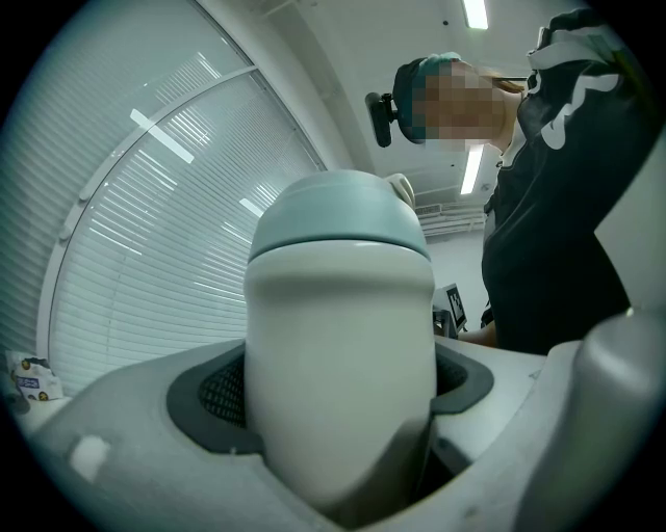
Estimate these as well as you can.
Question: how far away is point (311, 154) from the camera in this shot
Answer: ~1141 millimeters.

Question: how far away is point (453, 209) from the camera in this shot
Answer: ~2489 millimeters.

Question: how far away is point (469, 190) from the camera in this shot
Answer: ~1758 millimeters.

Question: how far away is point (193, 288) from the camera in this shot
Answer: ~375 millimeters.

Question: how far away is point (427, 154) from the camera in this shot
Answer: ~1855 millimeters.

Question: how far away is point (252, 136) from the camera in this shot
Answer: ~600 millimeters.

